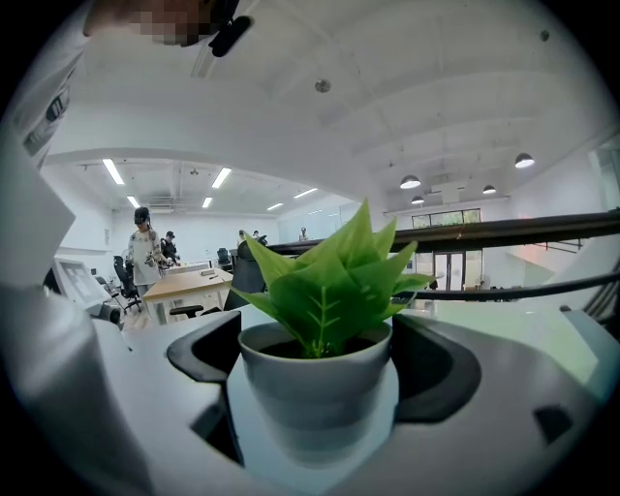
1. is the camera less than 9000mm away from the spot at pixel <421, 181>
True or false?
True.
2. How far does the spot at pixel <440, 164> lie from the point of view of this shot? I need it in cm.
361.4cm.
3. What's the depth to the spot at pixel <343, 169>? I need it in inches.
142.4in.
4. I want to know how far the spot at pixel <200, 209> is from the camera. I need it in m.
5.257m.
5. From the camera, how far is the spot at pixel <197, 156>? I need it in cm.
132.6cm.
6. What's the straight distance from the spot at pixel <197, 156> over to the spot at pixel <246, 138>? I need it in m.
0.772m.
